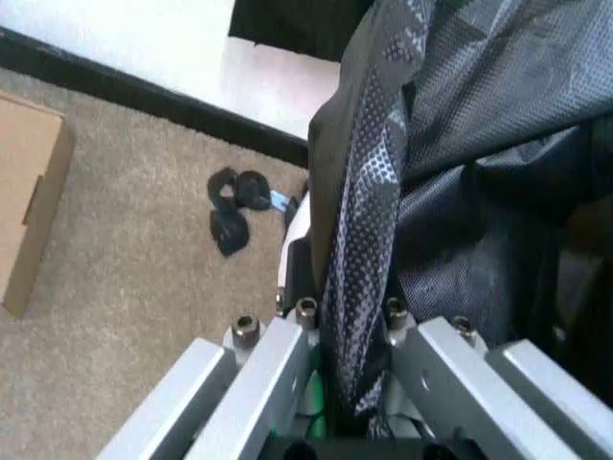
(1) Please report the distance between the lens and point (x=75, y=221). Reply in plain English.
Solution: 40.5 centimeters or so.
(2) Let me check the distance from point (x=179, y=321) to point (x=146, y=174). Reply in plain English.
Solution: The distance is about 17.9 centimeters.
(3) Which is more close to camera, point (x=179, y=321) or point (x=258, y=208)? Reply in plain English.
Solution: Closer: point (x=179, y=321)
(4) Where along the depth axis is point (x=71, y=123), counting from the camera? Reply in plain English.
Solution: Its depth is about 44.3 centimeters.
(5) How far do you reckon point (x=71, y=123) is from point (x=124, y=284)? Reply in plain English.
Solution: I'd say 20.1 centimeters.
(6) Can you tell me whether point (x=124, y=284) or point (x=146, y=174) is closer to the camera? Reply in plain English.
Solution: Pretty sure it's point (x=124, y=284).
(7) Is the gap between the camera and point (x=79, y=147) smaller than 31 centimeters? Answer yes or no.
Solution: No
